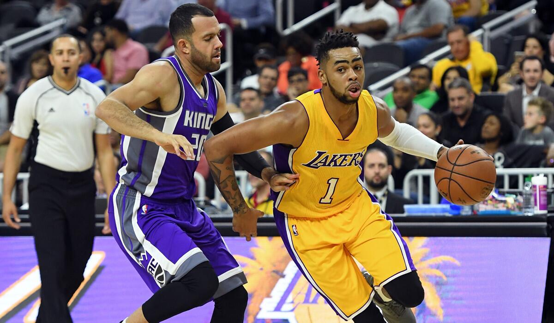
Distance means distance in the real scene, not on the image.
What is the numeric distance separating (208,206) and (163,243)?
489 cm

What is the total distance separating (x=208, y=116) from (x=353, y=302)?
4.04ft

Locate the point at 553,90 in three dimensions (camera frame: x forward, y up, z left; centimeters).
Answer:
(1518, 72, -280)

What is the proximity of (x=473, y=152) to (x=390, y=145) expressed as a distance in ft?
2.84

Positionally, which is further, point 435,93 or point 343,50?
point 435,93

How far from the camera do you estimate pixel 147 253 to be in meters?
7.36

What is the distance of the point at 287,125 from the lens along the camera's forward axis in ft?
24.6

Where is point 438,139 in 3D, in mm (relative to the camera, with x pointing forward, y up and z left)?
(14383, 215, -1552)

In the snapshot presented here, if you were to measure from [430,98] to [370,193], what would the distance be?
27.1 feet

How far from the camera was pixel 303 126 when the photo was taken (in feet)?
25.0

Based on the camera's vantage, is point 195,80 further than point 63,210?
No

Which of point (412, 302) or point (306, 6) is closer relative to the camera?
point (412, 302)

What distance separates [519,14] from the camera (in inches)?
795

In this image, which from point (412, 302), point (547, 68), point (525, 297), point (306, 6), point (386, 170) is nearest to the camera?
point (412, 302)

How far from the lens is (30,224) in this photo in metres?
10.6

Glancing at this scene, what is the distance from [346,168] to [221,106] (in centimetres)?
92

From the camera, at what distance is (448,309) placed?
9.37 m

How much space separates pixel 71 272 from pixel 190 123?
2.39 meters

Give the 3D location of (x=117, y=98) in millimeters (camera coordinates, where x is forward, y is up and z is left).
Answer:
(7199, 300, 768)

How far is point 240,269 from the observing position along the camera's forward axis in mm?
7797

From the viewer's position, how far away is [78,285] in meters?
9.80

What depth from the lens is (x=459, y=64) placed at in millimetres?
16734

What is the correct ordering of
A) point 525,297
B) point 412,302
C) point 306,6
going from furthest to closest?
point 306,6, point 525,297, point 412,302
